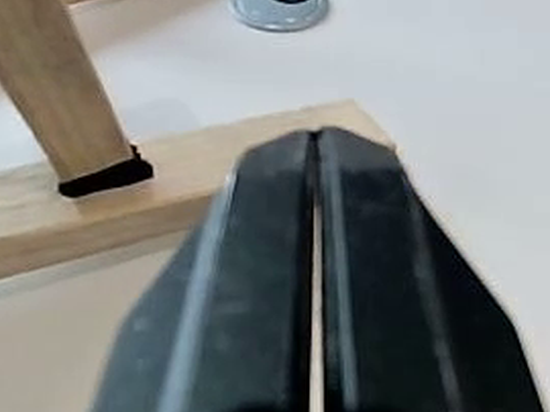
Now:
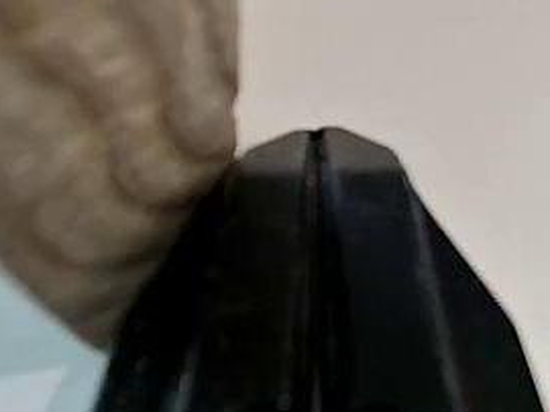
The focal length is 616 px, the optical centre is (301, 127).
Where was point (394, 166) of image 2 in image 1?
on the gripper
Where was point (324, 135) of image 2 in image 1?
on the gripper
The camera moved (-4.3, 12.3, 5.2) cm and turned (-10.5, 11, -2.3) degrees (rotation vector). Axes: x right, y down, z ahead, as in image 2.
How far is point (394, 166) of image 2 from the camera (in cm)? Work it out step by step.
In image 1: it moves with the camera, so can't triangulate
Depth by eye ≈ 7.8 cm
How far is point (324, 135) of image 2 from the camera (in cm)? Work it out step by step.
In image 1: it moves with the camera, so can't triangulate
Depth by eye ≈ 8.6 cm
